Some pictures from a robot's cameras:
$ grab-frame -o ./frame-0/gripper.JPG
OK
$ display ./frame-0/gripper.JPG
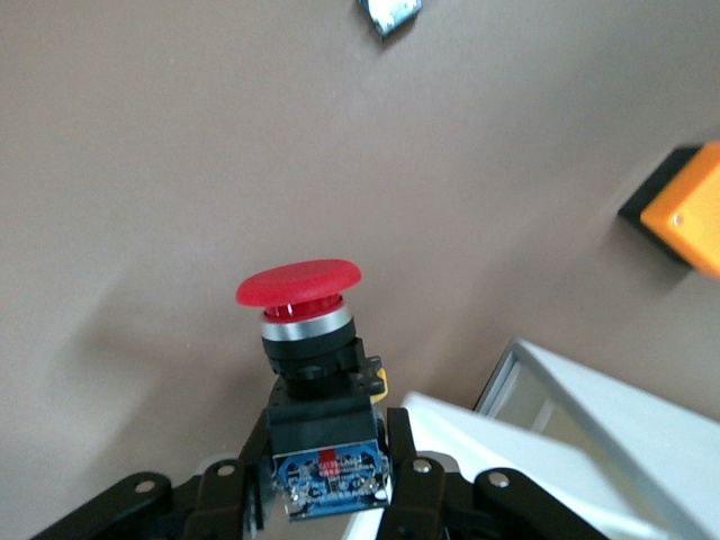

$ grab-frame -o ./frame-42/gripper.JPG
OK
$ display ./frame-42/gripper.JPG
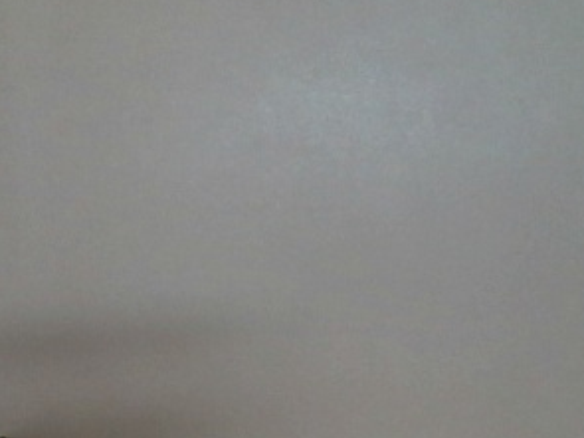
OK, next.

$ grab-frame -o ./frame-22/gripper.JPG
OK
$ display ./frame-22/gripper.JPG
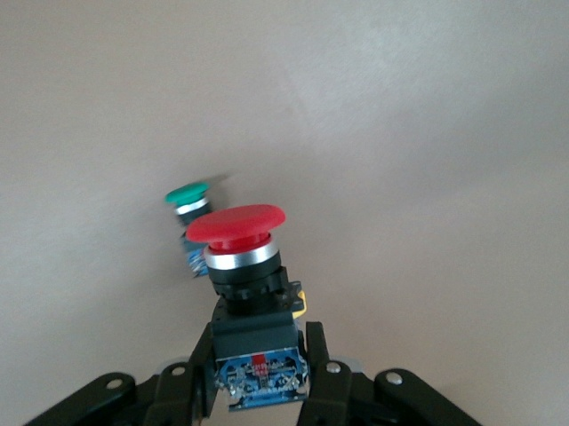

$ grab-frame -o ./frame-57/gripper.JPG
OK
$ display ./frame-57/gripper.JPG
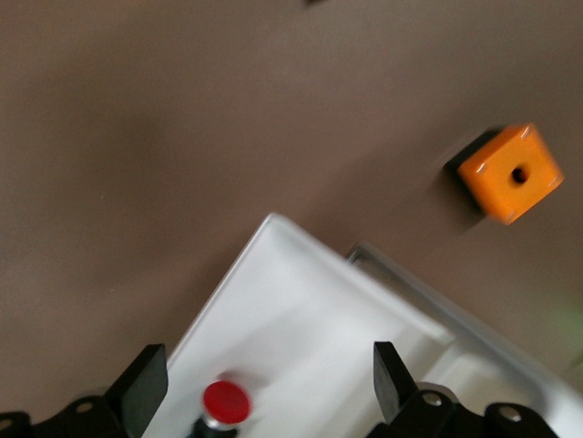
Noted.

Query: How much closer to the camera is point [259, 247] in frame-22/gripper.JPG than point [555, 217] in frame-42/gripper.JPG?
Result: 50.4cm
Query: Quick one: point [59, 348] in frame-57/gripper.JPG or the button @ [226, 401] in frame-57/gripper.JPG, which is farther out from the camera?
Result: Point [59, 348] in frame-57/gripper.JPG
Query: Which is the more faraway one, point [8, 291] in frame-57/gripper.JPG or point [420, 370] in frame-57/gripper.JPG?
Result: Point [8, 291] in frame-57/gripper.JPG
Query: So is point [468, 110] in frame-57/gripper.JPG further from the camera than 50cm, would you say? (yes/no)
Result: No
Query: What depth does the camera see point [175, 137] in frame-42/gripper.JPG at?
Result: 60.6cm
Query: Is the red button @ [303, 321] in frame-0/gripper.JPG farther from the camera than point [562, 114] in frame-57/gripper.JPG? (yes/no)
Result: No
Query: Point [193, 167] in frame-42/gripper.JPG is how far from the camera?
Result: 60.7cm
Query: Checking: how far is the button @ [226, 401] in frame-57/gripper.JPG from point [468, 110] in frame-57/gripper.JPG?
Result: 39.9cm
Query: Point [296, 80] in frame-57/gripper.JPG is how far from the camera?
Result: 38.6cm
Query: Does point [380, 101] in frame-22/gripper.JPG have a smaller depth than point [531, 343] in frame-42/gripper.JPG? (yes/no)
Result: Yes
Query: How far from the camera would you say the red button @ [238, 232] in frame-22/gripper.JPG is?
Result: 12.6cm
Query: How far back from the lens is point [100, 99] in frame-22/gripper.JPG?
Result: 29.7cm
